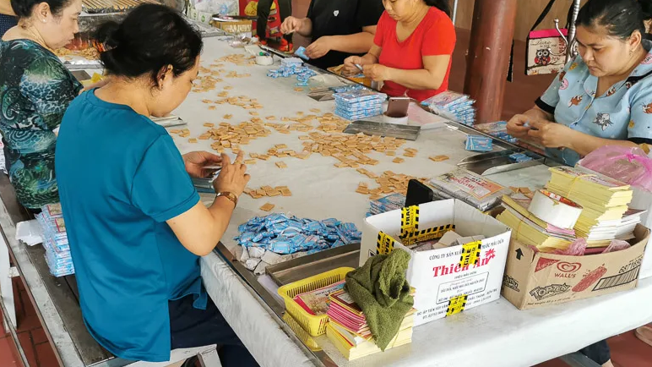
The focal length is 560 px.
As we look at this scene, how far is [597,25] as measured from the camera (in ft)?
6.61

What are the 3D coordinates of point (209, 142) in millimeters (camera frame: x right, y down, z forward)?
(-519, -182, 2490)

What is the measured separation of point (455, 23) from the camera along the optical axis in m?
10.7

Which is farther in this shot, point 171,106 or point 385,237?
point 171,106

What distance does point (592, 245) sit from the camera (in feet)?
4.41

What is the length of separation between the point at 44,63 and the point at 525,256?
1955 mm

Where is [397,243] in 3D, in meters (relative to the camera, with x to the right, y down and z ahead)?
(0.15, 0.13, 1.21)

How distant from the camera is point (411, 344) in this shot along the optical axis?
48.1 inches

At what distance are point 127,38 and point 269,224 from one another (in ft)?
2.08

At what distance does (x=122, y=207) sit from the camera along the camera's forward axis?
1473mm

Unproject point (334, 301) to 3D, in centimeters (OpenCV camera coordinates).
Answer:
(2, 25, 119)

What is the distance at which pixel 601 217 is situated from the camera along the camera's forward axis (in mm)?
1323

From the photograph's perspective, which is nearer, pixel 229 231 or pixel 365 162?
pixel 229 231

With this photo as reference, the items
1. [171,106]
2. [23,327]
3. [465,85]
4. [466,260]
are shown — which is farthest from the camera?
[465,85]

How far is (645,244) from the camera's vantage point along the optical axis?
53.7 inches

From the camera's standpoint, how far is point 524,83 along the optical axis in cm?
734

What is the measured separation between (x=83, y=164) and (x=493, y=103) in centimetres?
417

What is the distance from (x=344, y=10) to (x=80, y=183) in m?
3.17

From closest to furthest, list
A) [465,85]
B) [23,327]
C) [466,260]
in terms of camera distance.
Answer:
[466,260] < [23,327] < [465,85]

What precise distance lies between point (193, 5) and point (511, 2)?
9.50 feet

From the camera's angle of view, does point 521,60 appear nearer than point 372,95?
No

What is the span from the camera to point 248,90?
10.8 feet

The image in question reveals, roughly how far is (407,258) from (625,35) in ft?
4.66
